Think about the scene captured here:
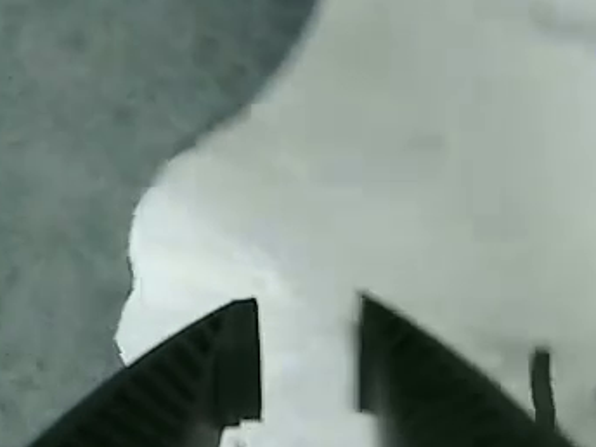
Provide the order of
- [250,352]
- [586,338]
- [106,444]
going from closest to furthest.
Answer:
[106,444] < [250,352] < [586,338]

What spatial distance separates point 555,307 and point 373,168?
59 millimetres

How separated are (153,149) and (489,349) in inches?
4.39

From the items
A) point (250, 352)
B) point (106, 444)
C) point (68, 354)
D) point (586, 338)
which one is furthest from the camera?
point (68, 354)

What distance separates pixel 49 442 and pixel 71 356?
146mm

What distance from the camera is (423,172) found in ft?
0.683

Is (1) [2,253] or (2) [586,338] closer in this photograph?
(2) [586,338]

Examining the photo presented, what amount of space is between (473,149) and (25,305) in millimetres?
142

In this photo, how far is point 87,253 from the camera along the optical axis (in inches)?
9.34

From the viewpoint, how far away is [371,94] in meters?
0.214

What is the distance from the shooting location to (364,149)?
212 mm

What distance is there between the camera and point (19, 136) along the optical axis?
245mm

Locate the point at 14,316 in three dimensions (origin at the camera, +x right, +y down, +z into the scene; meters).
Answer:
(-0.087, 0.028, 0.243)

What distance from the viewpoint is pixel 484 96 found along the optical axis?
205 millimetres

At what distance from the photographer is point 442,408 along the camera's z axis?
103 mm

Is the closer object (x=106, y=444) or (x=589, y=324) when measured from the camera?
(x=106, y=444)

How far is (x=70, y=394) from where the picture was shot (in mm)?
237

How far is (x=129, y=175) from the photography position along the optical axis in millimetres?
234

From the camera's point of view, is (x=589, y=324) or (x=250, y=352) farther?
(x=589, y=324)

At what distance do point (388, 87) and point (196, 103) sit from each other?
0.057 m

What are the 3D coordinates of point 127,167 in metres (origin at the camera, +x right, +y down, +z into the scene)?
(-0.051, -0.017, 0.235)

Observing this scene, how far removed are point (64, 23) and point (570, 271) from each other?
0.166 meters

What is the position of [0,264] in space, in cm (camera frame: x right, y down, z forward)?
(-9.2, 1.3, 24.5)
